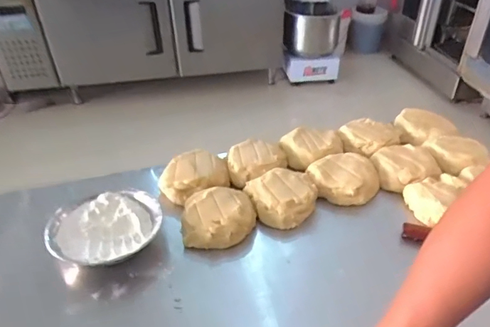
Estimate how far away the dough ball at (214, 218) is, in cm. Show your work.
Opposite edges: (181, 218), (256, 218)
Actual size ≈ 14.4 cm
Apparent size = 256 - 181 = 75 px
Focal length ≈ 410 px
Distance = focal length * actual size / apparent size = 410 * 14.4 / 75 = 78.7 cm
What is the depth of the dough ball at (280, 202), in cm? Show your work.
Opposite edges: (256, 212), (313, 181)
Actual size ≈ 13.0 cm
Apparent size = sqrt((313 - 256)^2 + (212 - 181)^2) = 65 px
Distance = focal length * actual size / apparent size = 410 * 13.0 / 65 = 82.0 cm
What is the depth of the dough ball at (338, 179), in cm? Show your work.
Opposite edges: (306, 172), (377, 172)
Actual size ≈ 15.1 cm
Apparent size = 377 - 306 = 71 px
Distance = focal length * actual size / apparent size = 410 * 15.1 / 71 = 87.2 cm
